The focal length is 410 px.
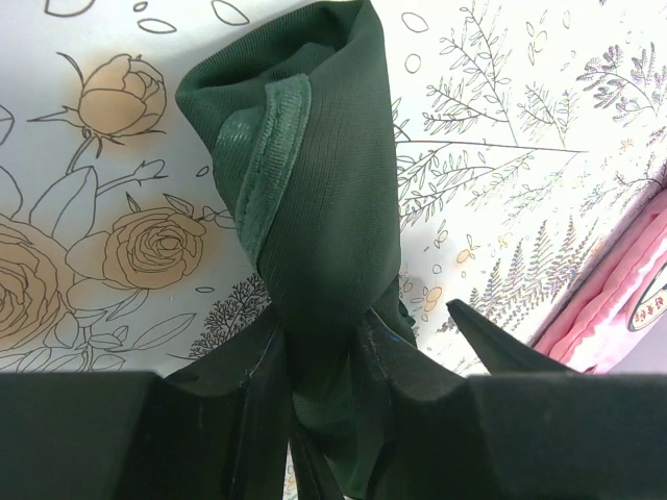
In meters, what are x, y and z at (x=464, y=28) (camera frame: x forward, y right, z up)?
(0.128, 0.044, 0.071)

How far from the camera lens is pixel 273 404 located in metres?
0.093

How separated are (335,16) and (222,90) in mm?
35

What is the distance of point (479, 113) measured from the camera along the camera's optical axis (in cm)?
15.4

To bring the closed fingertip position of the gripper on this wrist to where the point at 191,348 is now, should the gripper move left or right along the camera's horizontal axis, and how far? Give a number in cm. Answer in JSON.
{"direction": "left", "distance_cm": 4.4}

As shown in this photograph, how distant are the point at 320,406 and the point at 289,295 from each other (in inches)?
1.85

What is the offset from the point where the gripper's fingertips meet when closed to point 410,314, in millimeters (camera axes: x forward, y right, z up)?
(56, 44, -12)

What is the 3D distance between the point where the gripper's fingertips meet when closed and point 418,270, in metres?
0.060

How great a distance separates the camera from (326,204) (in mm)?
98

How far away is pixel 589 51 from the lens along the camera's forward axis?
17.0cm

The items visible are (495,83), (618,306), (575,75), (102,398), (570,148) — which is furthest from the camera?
(618,306)

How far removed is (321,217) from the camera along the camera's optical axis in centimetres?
9.9

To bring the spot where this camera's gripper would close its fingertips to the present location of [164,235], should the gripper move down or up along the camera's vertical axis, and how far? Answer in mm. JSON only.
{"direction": "up", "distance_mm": 23}

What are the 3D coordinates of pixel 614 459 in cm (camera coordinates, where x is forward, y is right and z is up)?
(2.9, 2.1, -1.5)

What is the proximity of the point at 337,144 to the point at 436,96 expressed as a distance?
0.201ft

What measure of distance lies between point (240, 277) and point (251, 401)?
2.69 inches

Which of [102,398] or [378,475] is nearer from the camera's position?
[102,398]

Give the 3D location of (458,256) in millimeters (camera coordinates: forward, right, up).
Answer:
(201, 65, -1)

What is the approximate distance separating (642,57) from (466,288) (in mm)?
140

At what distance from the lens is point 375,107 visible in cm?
10.1

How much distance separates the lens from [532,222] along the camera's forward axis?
0.737 feet

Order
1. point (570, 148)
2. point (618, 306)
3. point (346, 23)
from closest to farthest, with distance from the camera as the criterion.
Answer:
1. point (346, 23)
2. point (570, 148)
3. point (618, 306)

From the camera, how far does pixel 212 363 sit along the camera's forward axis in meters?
0.085

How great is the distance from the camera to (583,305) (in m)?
0.325

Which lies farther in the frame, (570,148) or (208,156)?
(570,148)
